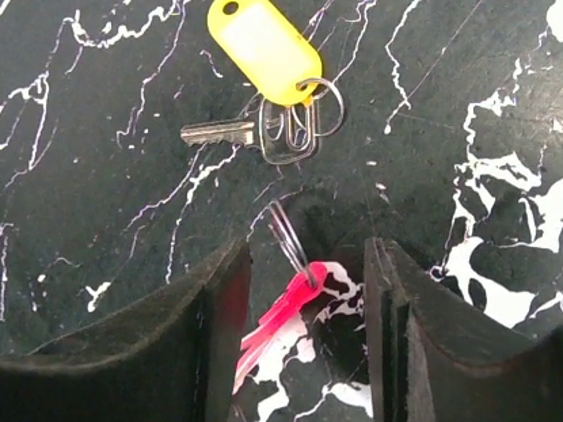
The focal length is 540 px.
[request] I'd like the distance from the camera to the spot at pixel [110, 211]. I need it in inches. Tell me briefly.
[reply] Approximately 8.5 inches.
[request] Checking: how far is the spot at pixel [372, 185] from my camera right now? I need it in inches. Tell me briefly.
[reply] Approximately 6.5 inches.
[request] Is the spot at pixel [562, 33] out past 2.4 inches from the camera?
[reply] Yes
